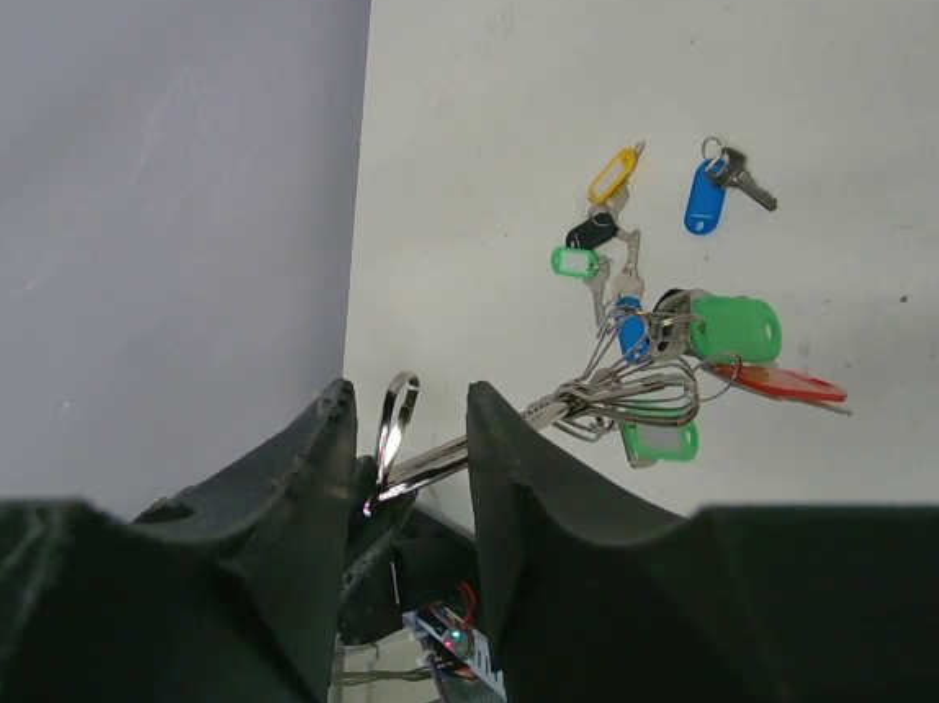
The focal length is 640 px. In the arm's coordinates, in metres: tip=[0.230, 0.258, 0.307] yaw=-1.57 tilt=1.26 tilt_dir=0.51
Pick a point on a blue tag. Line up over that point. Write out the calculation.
Blue tag: pixel (704, 208)
Going straight down, the gripper lands at: (911, 391)
Offset right in the picture ≈ -0.103 m
Offset up in the picture ≈ 0.115 m
Picture right, in the arm's axes = (cos(yaw), sin(yaw)) = (cos(-1.57), sin(-1.57)) = (0.001, -1.000)
Picture up, in the arm's axes = (-sin(yaw), cos(yaw)) = (1.000, 0.001)
Move = offset right × picture right + offset up × picture up = -0.103 × (0.001, -1.000) + 0.115 × (1.000, 0.001) = (0.115, 0.103) m
Goal = tip + move = (0.230, 0.258) + (0.115, 0.103) = (0.345, 0.361) m
Distance to move = √(0.115² + 0.103²) = 0.154 m
Lined up before moving (within 0.02 m)? 0.154 ≥ 0.02, so no
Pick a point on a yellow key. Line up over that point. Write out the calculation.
Yellow key: pixel (617, 172)
Going straight down, the gripper lands at: (911, 391)
Offset right in the picture ≈ -0.169 m
Offset up in the picture ≈ 0.156 m
Picture right, in the arm's axes = (cos(yaw), sin(yaw)) = (cos(-1.57), sin(-1.57)) = (0.001, -1.000)
Picture up, in the arm's axes = (-sin(yaw), cos(yaw)) = (1.000, 0.001)
Move = offset right × picture right + offset up × picture up = -0.169 × (0.001, -1.000) + 0.156 × (1.000, 0.001) = (0.156, 0.169) m
Goal = tip + move = (0.230, 0.258) + (0.156, 0.169) = (0.386, 0.427) m
Distance to move = √(0.156² + 0.169²) = 0.230 m
Lined up before moving (within 0.02 m)? 0.230 ≥ 0.02, so no
